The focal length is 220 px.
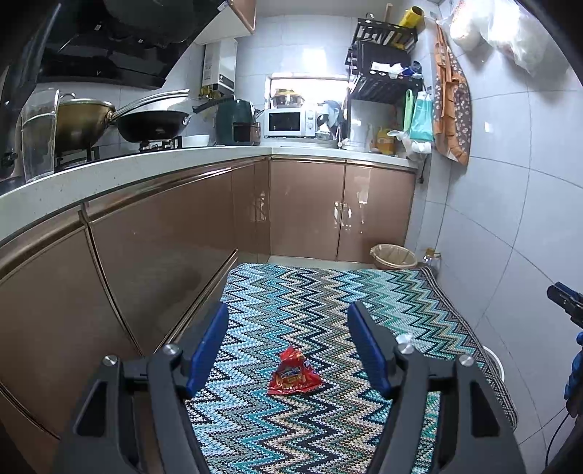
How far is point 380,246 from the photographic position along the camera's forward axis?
126.4cm

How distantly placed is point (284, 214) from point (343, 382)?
3.899ft

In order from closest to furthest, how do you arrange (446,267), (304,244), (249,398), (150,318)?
(249,398)
(150,318)
(446,267)
(304,244)

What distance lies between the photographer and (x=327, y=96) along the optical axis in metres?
1.60

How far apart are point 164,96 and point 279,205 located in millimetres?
1021

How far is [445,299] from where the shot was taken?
0.48 metres

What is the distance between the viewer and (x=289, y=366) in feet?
0.97

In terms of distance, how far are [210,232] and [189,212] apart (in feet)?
0.44

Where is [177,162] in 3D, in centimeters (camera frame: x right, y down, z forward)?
(-23.3, -17.5, 40.8)

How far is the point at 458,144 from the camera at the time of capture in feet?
2.55

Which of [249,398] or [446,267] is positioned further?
[446,267]

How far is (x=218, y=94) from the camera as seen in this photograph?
1.35 meters

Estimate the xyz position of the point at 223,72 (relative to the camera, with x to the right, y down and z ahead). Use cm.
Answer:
(-47.7, -129.0, 124.6)

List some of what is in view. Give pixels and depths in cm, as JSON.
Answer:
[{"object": "bin", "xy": [394, 257], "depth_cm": 126.5}, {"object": "crumpled red snack wrapper", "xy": [293, 376], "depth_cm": 30.0}, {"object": "zigzag rug", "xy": [328, 292], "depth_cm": 54.0}, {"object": "white counter", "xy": [146, 168], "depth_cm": 31.8}]

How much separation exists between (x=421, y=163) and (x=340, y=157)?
0.49 m

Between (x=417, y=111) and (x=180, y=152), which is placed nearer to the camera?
(x=180, y=152)

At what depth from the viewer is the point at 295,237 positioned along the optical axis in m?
1.48

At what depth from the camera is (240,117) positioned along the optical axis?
1.20m
